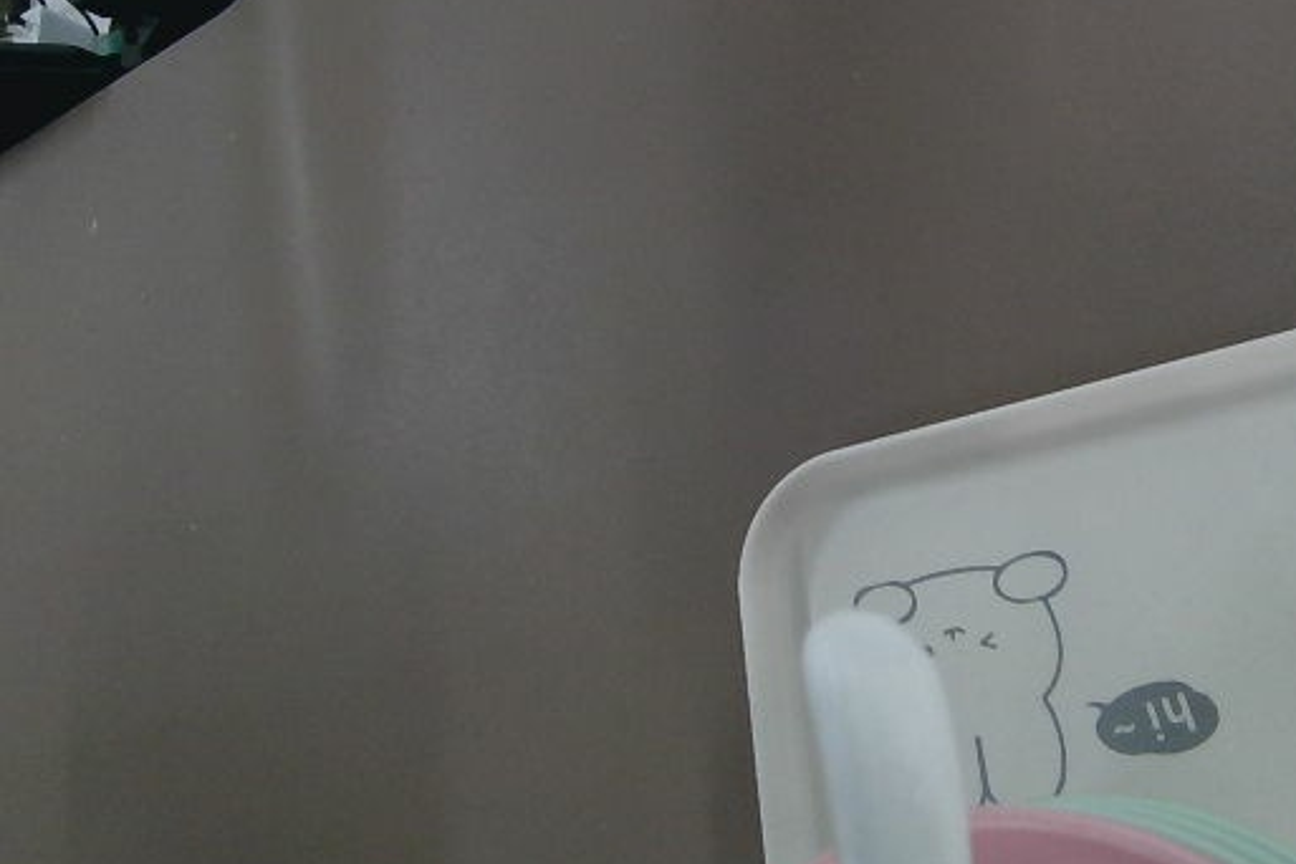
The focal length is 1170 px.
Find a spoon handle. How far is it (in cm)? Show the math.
Pixel: (885, 814)
Endpoints: (833, 825), (965, 804)
Size in the image = √((965 − 833)² + (825 − 804)²) = 134 px
True size ≈ 2.4 cm
Depth = focal length × true size / size in the image = 1170 × 2.4 / 134 = 21.0 cm
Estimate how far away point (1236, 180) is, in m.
0.29
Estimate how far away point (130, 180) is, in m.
0.55
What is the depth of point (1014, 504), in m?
0.30
